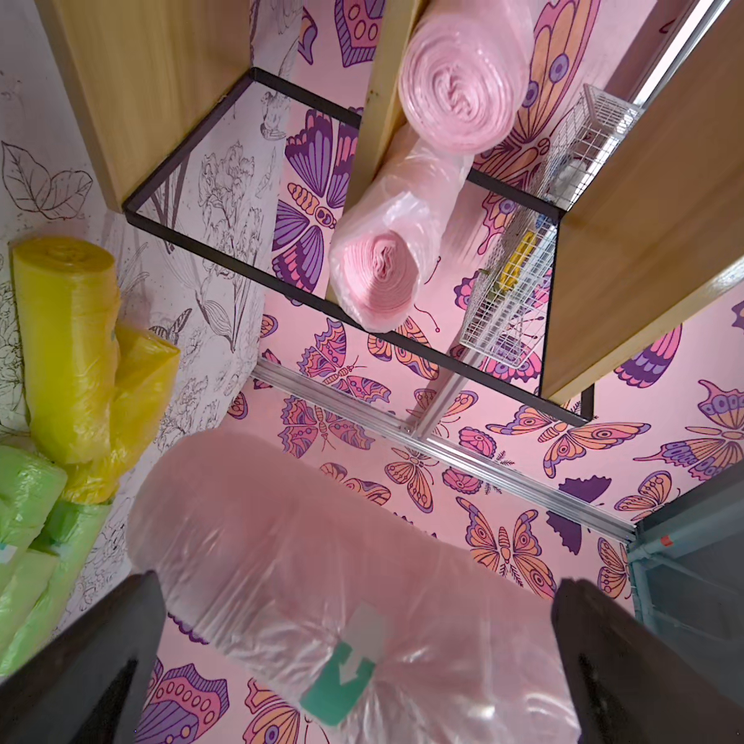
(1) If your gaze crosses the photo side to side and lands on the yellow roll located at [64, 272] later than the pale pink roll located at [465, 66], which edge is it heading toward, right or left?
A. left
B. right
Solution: A. left
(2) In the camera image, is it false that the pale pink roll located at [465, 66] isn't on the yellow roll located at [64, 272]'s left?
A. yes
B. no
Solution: B. no
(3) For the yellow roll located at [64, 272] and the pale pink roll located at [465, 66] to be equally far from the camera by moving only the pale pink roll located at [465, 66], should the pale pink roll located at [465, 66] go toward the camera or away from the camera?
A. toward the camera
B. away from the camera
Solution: B. away from the camera
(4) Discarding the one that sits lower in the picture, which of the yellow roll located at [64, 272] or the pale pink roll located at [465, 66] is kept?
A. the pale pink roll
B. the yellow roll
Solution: A. the pale pink roll
